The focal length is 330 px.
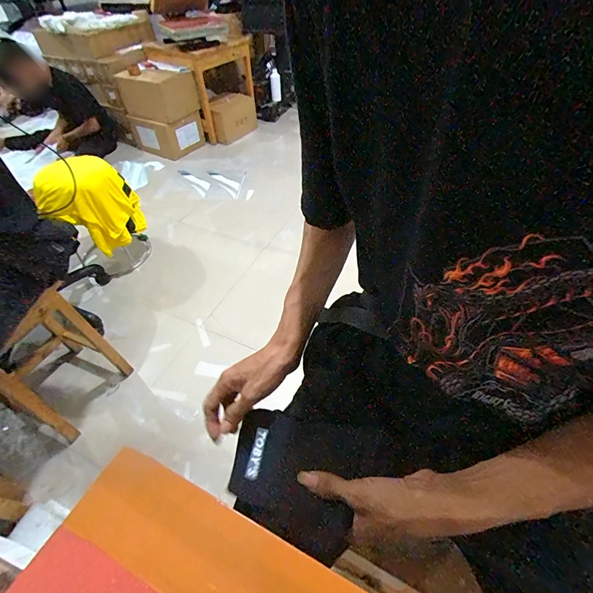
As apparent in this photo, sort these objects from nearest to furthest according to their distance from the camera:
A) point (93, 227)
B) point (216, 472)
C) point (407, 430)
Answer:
point (407, 430) < point (216, 472) < point (93, 227)

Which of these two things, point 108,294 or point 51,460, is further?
point 108,294

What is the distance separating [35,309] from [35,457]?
1.871ft

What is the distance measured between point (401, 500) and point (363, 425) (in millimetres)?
95

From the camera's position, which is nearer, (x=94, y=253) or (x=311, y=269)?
(x=311, y=269)

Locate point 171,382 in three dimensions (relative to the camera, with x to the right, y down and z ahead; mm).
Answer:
(-502, 344, 1309)

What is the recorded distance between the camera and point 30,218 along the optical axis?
840 millimetres

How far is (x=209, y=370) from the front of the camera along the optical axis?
54.27 inches

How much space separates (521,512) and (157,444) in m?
1.176

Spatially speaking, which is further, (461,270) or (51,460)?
(51,460)

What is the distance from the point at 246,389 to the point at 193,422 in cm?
95.9

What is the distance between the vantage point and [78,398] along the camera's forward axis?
1254mm

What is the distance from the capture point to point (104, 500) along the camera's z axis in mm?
235

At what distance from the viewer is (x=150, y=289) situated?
5.376 ft

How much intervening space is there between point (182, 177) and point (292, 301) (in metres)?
2.227

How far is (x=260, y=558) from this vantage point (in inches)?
8.35

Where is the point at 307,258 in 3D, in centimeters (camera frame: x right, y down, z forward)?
(1.3, -4.8, 41.3)

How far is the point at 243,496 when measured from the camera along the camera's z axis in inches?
14.48

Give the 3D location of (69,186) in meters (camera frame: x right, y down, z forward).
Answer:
(-1.009, -0.488, 1.451)

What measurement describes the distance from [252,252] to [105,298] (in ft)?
2.481

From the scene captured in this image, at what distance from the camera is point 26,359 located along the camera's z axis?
1.233 metres

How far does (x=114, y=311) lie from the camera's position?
5.058 feet

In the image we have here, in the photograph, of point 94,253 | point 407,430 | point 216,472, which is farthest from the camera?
point 94,253
